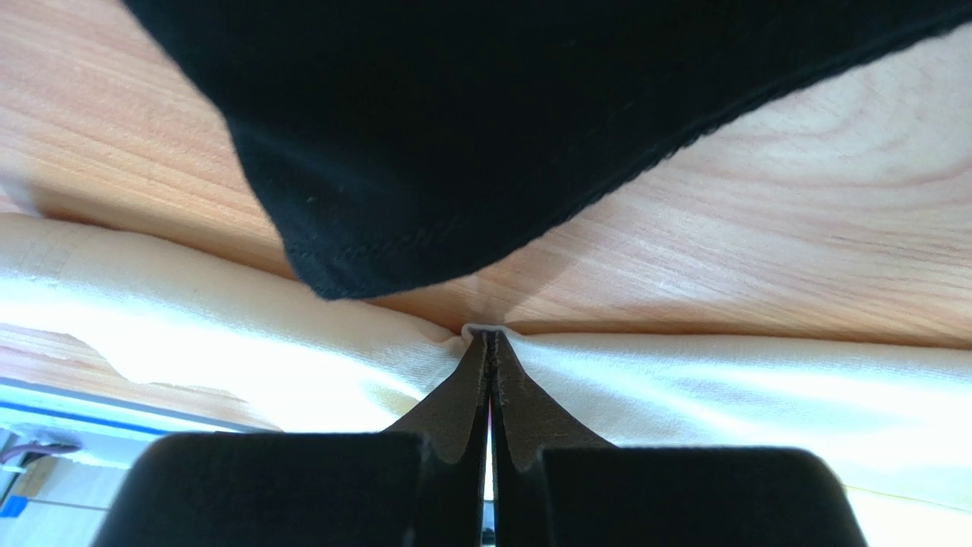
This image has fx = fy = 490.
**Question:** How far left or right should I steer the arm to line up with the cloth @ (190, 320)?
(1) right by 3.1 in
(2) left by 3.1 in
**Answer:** (2)

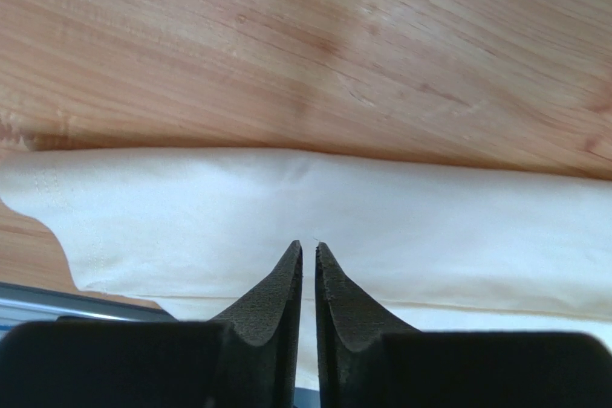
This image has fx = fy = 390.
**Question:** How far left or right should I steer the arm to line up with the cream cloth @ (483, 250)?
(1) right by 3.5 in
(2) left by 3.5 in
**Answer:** (1)

